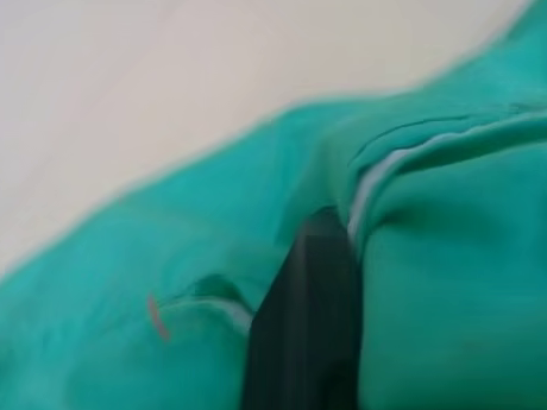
depth of the surface at 308,234
72 millimetres
I'd like the distance from the camera to the surface at 351,359.
61 millimetres
is the surface at 343,346 further away than 25 millimetres from cam
Return a boolean.
true
